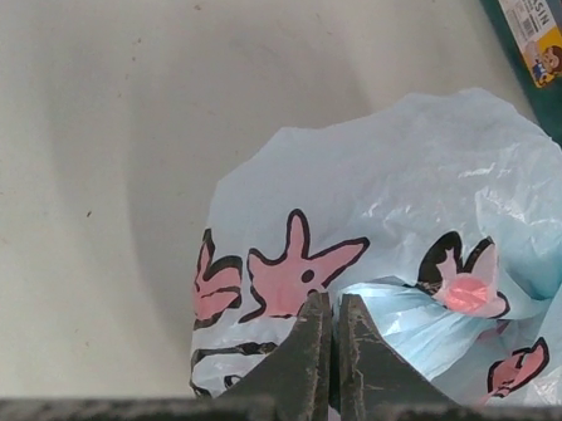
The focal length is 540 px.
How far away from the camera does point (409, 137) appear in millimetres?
208

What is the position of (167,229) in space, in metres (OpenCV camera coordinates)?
(-0.065, 0.012, 0.326)

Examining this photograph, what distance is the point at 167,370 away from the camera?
294 millimetres

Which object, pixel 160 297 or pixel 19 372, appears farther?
pixel 160 297

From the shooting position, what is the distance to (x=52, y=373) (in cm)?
27.1

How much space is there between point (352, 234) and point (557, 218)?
81 mm

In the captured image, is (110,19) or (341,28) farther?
(341,28)

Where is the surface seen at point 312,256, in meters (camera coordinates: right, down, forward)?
(0.012, 0.017, 0.195)

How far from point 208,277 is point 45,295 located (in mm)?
108

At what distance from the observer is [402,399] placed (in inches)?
3.07

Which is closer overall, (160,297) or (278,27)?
(160,297)

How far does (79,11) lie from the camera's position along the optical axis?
0.360 meters

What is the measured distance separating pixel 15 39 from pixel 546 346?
1.064 feet

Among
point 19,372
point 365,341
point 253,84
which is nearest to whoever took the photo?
point 365,341

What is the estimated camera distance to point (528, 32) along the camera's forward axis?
1.695 feet

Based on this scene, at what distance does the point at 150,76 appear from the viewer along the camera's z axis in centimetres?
36.3

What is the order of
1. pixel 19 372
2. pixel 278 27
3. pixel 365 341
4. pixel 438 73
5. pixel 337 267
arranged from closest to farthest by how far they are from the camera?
pixel 365 341, pixel 337 267, pixel 19 372, pixel 278 27, pixel 438 73

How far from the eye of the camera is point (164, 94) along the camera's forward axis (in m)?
0.362

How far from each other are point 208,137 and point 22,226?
12.4 cm

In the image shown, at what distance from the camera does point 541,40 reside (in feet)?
1.651

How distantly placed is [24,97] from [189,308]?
0.490 feet

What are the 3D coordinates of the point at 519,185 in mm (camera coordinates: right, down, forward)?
(89, -9, 192)

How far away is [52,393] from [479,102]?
0.784 feet
